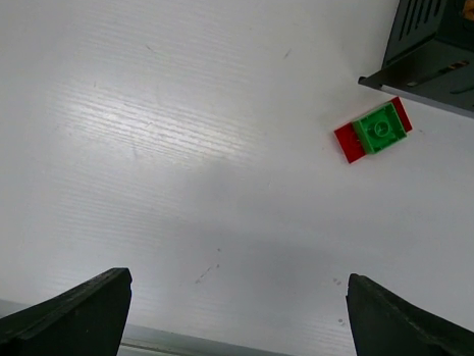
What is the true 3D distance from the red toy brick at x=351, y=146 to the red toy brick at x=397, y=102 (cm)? 5.3 cm.
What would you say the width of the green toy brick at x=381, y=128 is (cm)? 3.6 cm.
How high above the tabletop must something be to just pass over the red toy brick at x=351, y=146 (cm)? 2.2 cm.
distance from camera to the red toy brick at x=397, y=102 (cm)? 34.1 cm.
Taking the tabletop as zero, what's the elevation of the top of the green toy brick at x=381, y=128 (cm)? 4.0 cm.
